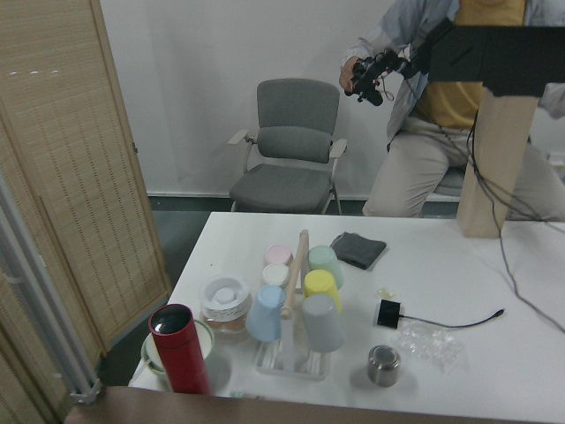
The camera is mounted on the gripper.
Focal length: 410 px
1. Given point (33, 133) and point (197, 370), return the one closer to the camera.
Point (197, 370)
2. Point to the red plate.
No red plate visible
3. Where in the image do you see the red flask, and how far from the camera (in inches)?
(181, 349), 24.7 in
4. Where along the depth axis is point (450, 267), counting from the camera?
39.5 in
